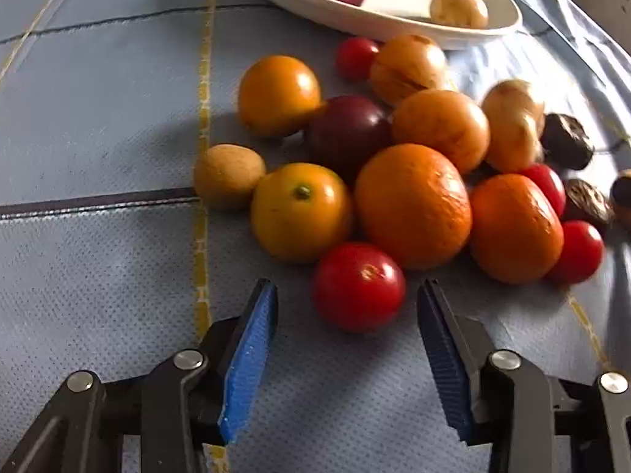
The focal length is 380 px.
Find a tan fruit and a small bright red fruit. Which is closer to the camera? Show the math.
Tan fruit: at (229, 173), depth ≈ 13.4 cm
Small bright red fruit: at (357, 285), depth ≈ 10.9 cm
Depths: 10.9 < 13.4
Answer: small bright red fruit
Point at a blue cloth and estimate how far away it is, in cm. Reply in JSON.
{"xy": [66, 247], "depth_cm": 12.0}
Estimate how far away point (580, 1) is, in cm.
126.1
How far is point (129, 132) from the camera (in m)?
0.160
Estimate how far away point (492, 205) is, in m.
0.132
